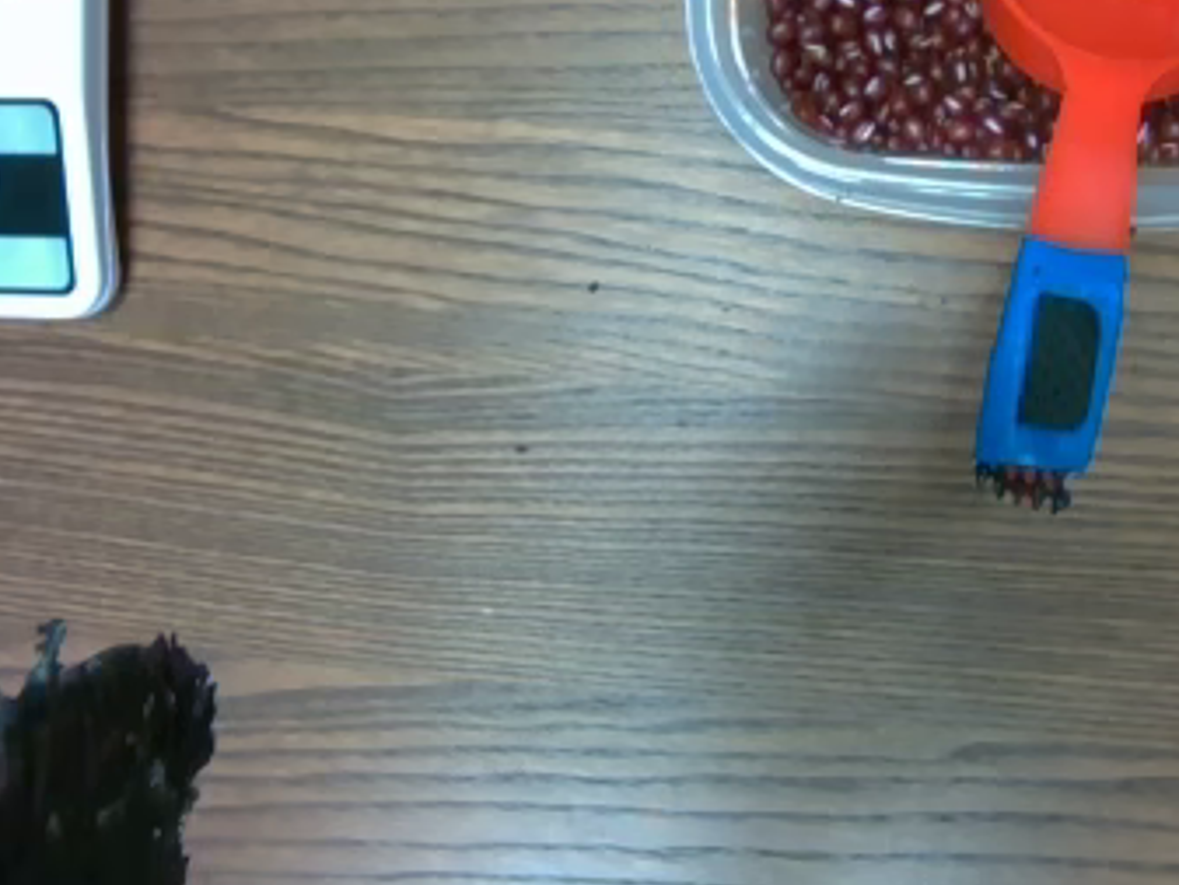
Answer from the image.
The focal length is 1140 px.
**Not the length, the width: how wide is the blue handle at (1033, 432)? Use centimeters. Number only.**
2.3

